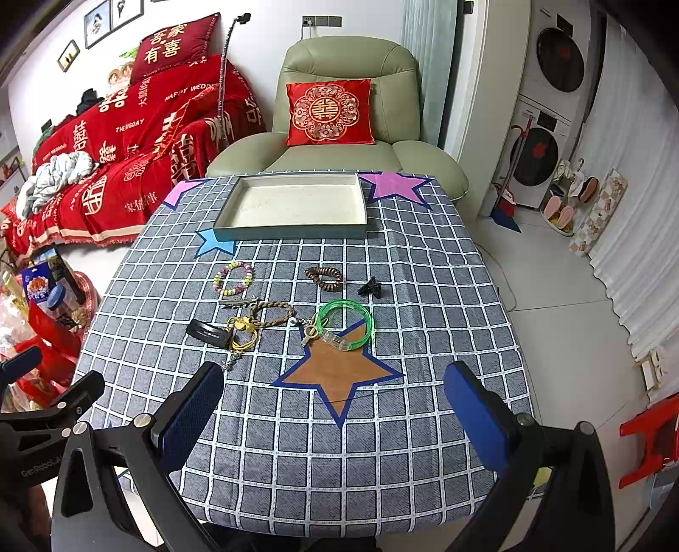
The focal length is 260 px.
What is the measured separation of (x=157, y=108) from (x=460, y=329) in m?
1.998

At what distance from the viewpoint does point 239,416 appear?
281 mm

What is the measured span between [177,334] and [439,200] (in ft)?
2.078

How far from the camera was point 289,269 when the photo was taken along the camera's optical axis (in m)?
0.431

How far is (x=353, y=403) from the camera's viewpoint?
0.979ft

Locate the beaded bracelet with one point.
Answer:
[234, 278]

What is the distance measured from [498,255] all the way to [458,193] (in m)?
0.741

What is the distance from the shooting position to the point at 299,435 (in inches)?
10.70

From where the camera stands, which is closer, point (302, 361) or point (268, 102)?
point (302, 361)

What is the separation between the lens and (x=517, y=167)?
132.9 cm

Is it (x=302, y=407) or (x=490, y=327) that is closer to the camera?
(x=302, y=407)

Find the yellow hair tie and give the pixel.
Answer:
(243,331)

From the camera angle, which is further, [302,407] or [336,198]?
[336,198]

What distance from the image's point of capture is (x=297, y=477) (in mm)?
239

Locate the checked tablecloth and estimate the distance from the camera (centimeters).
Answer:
[297,446], 26.3 centimeters

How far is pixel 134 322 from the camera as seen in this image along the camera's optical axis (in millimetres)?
354

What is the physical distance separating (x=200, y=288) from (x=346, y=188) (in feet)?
1.321

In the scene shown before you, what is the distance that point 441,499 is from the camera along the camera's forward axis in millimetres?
214

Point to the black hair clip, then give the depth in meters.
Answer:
(209,332), 0.349 meters

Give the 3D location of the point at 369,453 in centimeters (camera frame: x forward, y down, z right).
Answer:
(25.9, 19.0, 4.3)

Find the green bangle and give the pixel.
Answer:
[346,325]

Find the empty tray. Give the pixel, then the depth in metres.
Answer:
(293, 204), 0.546 metres

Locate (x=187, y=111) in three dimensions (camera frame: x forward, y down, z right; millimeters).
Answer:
(843, -811, -662)
